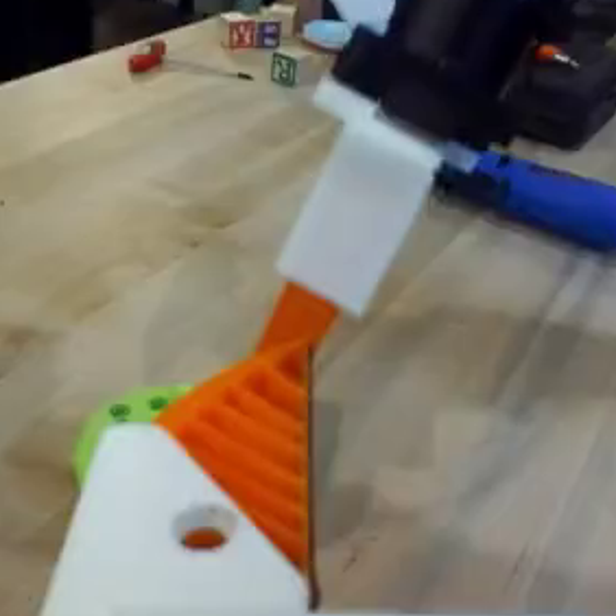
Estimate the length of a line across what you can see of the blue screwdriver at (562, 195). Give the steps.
Real size ~ 4.2 cm
Edge pixels: (551, 230), (569, 176)
Apparent size = sqrt((569 - 551)**2 + (230 - 176)**2) = 57 px
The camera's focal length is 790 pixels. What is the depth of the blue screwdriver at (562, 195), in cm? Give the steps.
Distance from the camera = focal length * real size / apparent size = 790 * 4.2 / 57 = 58.2 cm
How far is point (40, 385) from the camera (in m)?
0.423
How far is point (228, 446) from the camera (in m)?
0.133
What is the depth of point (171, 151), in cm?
67.3
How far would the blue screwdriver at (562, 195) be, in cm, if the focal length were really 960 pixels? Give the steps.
Distance from the camera = focal length * real size / apparent size = 960 * 4.2 / 57 = 70.7 cm
